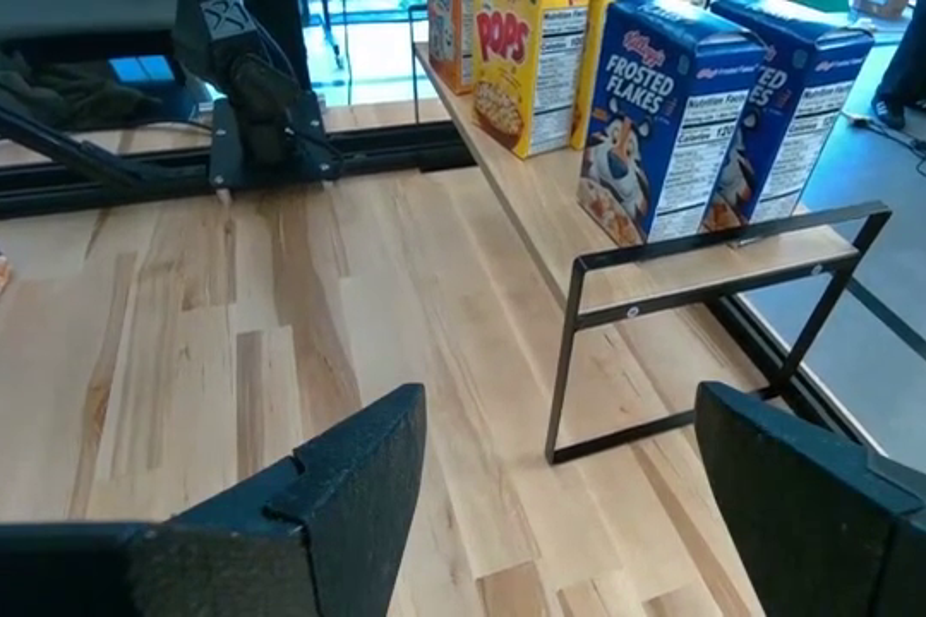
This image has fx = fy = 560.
> Would tapping the black frame bar at column 791, row 384 from the left move it closer to the middle of the image?
no
> Does a leftward nudge carry the blue cereal box at column 818, row 50 toward the centre or away from the centre of the image?
toward the centre
> Imagine wiping the image blank with a sideways stroke beginning at the left border. Does the blue cereal box at column 818, row 50 vanish ahead of the centre point?
no
